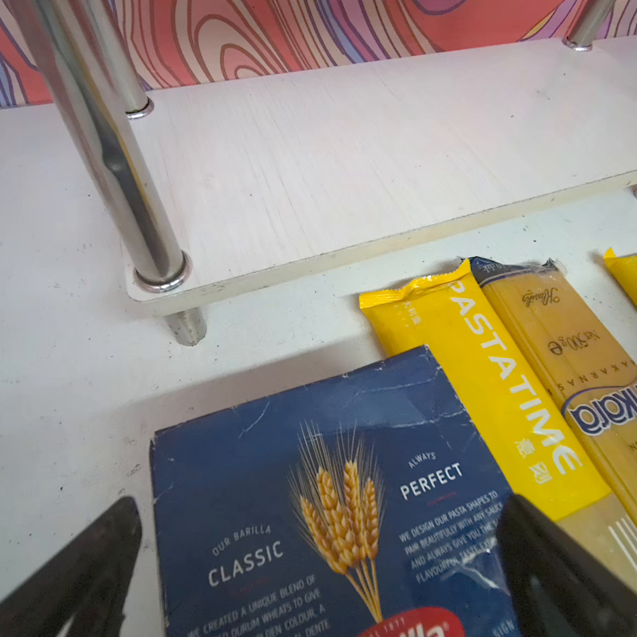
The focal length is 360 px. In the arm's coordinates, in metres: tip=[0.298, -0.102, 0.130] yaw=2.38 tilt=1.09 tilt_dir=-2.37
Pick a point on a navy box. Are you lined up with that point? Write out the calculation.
Navy box: at (301, 502)
Going straight down, the gripper lands at: (305, 543)
Offset right in the image ≈ -0.001 m
Offset up in the image ≈ 0.014 m
Image right, in the arm's axes = (cos(yaw), sin(yaw)) = (cos(2.38), sin(2.38)) = (-0.724, 0.690)
Image up, in the arm's axes = (-sin(yaw), cos(yaw)) = (-0.690, -0.724)
Move = offset right · image right + offset up · image up = -0.001 · (-0.724, 0.690) + 0.014 · (-0.690, -0.724) = (-0.009, -0.011) m
Goal = tip + move = (0.298, -0.102) + (-0.009, -0.011) = (0.289, -0.113) m
Distance to move = √((-0.009)² + (-0.011)²) = 0.014 m
Lined up (within 0.02 m)? 0.014 < 0.02, so yes
